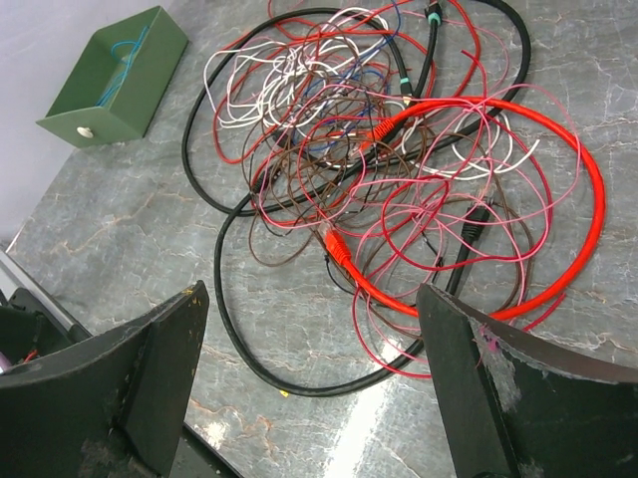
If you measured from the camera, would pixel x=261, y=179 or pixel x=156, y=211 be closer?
Pixel x=261, y=179
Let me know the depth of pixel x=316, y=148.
36.6 cm
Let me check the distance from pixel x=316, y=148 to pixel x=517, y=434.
31.7 cm
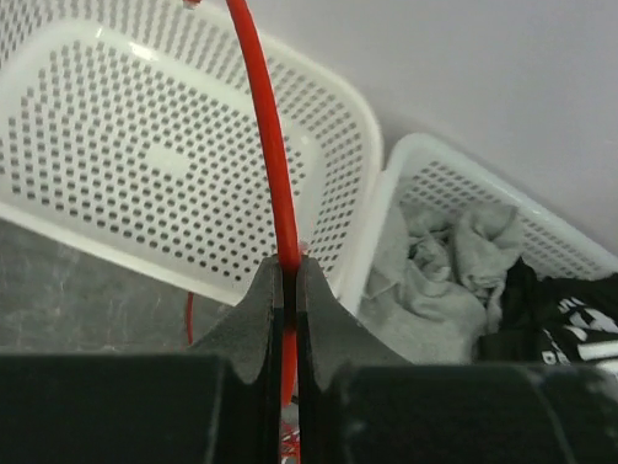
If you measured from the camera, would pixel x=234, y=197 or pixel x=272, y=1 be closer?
Pixel x=272, y=1
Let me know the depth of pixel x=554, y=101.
41.2 cm
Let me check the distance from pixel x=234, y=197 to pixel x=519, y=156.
29.1 cm
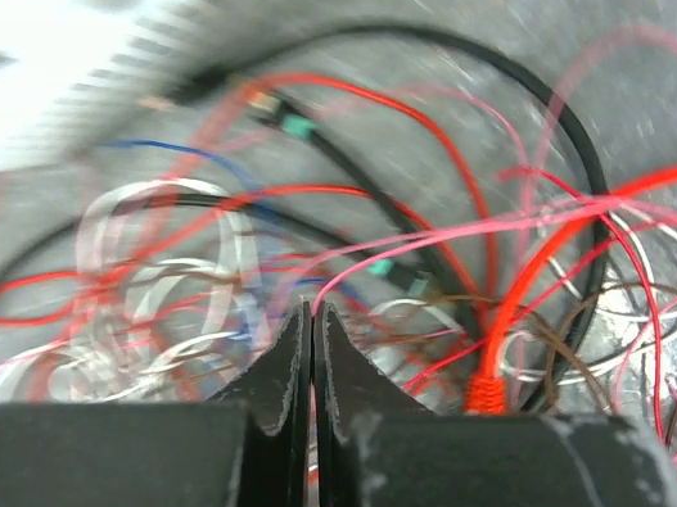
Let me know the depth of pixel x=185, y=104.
24.6 cm
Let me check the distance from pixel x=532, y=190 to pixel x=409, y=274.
6.3 cm
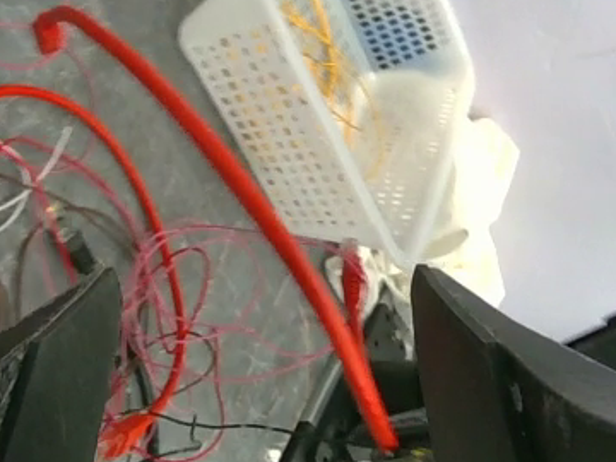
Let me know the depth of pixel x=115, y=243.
39.8 cm
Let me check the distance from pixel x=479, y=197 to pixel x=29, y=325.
61.4 cm
